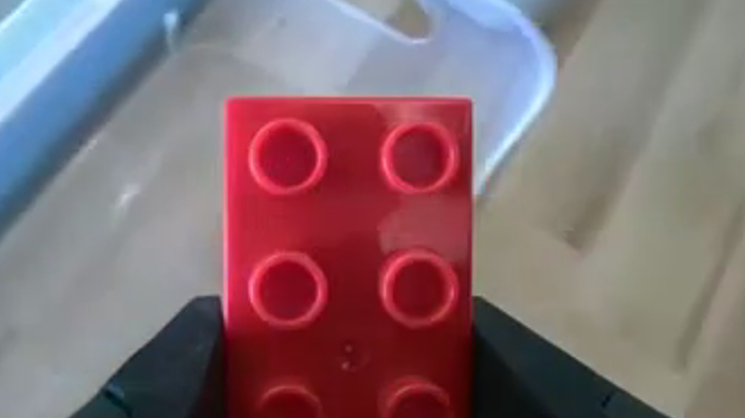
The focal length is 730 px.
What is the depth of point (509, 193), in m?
0.282
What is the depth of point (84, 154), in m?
0.272
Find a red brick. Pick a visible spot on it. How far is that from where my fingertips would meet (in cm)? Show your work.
Where the fingertips would meet: pixel (341, 338), depth ≈ 11.0 cm
Red brick: pixel (351, 340), depth ≈ 9.0 cm
Ahead = object depth - fingertip depth = 9.0 - 11.0 = -2.0 cm
Right of the fingertips ≈ -0.1 cm
Down from the fingertips ≈ -0.3 cm
Straight-line distance = sqrt(ahead^2 + right^2 + down^2) = sqrt((-2.0)^2 + (-0.1)^2 + (-0.3)^2) = 2.0 cm
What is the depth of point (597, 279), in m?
0.269
